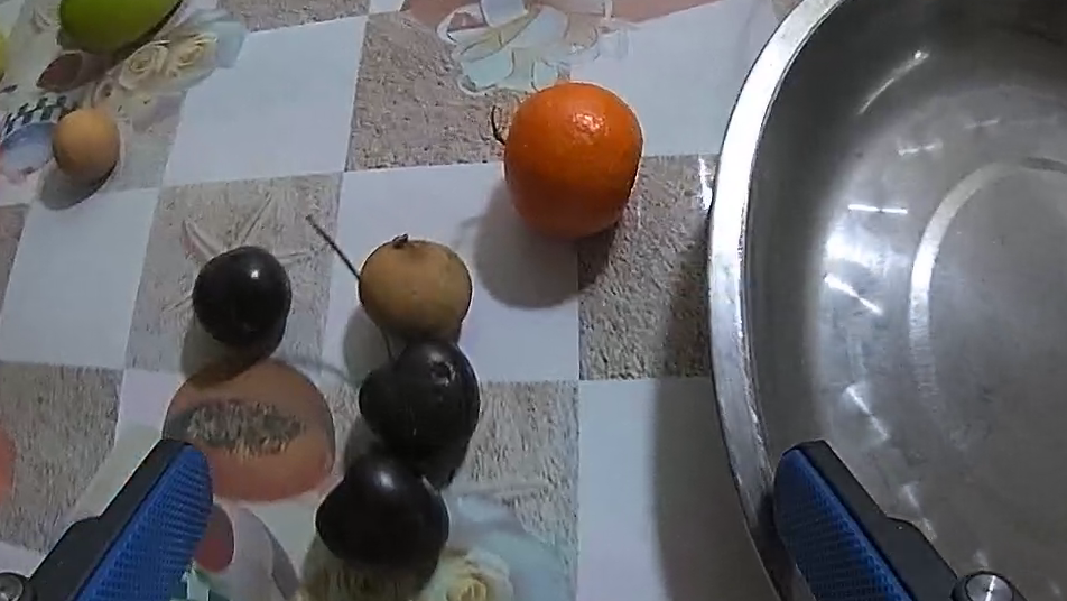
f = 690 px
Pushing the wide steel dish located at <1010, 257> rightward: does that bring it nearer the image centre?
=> no
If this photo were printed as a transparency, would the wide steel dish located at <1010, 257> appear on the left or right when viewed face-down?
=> left
